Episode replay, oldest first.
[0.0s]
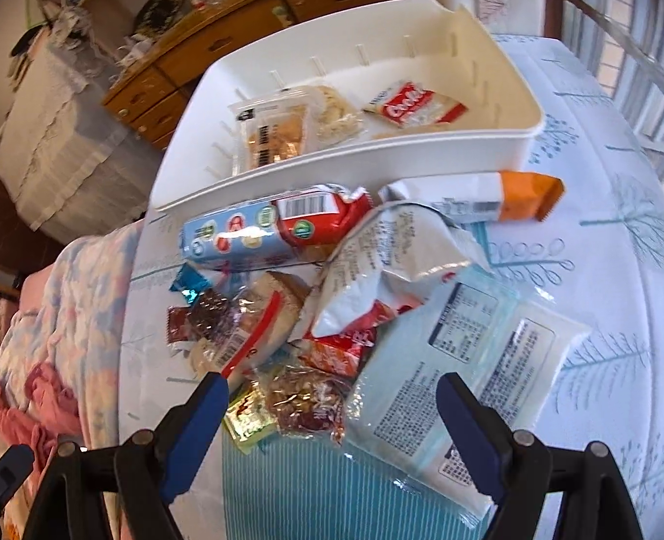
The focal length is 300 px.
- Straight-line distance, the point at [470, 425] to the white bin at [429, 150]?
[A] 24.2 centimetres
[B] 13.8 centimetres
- B
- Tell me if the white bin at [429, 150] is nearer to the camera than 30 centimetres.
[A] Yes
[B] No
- A
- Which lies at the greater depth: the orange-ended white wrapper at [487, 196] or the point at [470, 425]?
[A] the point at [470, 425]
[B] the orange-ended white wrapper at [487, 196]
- B
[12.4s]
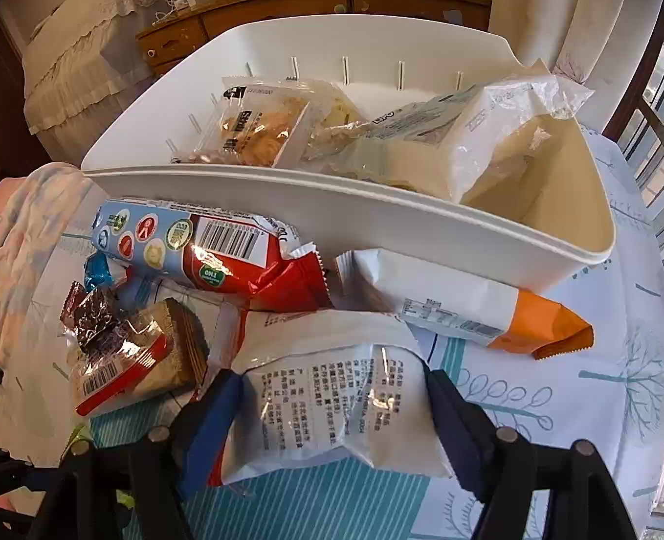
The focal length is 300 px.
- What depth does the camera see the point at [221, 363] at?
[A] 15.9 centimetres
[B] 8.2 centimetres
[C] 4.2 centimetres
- A
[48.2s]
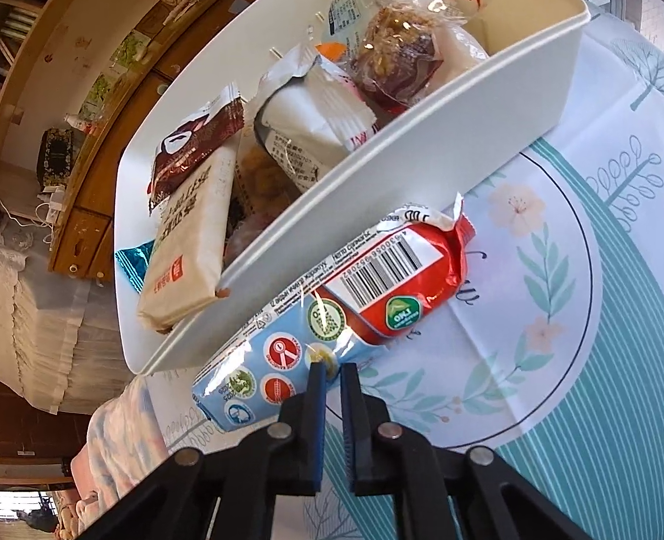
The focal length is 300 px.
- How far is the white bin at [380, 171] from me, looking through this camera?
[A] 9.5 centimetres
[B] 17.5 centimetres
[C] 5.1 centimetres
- A
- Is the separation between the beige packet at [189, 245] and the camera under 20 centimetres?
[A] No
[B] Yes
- B
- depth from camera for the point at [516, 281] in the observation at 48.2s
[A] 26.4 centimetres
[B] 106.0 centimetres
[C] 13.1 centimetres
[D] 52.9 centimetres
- C
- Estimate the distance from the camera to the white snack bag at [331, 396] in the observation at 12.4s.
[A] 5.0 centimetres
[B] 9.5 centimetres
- B
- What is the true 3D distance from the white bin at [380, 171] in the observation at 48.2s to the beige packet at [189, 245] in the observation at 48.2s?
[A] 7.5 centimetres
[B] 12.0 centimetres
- A
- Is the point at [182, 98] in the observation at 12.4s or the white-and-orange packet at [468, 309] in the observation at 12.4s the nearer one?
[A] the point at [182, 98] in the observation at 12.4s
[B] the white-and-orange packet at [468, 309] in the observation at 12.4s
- B
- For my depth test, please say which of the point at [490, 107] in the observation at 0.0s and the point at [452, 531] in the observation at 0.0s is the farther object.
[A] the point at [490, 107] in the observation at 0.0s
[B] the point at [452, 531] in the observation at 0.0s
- A
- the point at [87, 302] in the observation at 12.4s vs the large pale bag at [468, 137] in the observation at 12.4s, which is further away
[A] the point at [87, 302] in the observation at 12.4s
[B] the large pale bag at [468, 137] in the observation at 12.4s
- A
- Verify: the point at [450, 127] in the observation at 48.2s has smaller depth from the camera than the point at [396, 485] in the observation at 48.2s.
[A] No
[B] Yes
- A
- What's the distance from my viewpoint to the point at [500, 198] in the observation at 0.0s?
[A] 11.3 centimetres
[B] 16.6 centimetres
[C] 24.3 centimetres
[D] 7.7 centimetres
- B
